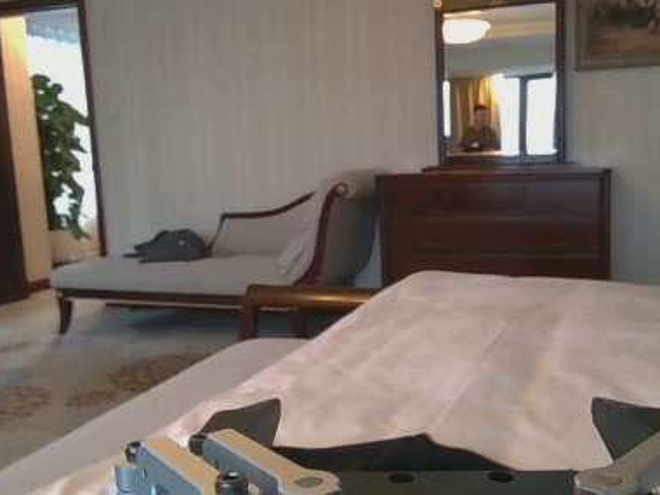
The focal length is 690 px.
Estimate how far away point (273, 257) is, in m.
3.70
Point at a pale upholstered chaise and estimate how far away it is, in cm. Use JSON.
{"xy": [315, 238], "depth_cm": 321.9}
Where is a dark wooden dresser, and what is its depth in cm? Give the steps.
Pixel: (523, 219)
Opposite edges: (380, 226), (607, 221)
Span in pixels = sqrt((607 - 380)^2 + (226 - 221)^2) = 227 px
Physical span: about 107.1 cm
Depth = focal length * physical span / span in pixels = 690 * 107.1 / 227 = 325.5 cm
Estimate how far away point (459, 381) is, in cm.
105.6
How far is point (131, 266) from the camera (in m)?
3.63
